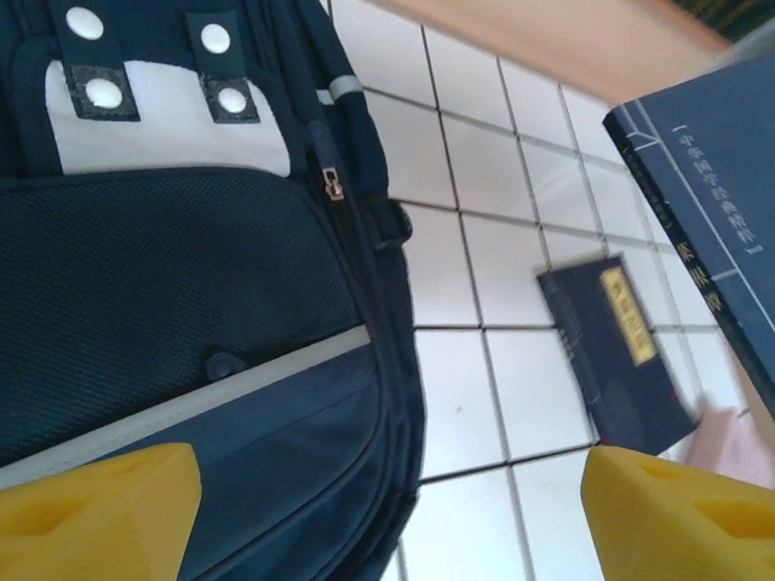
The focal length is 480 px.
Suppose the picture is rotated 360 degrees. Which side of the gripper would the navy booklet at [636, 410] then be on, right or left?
Right.
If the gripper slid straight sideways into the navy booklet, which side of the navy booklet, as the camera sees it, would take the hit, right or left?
Left.
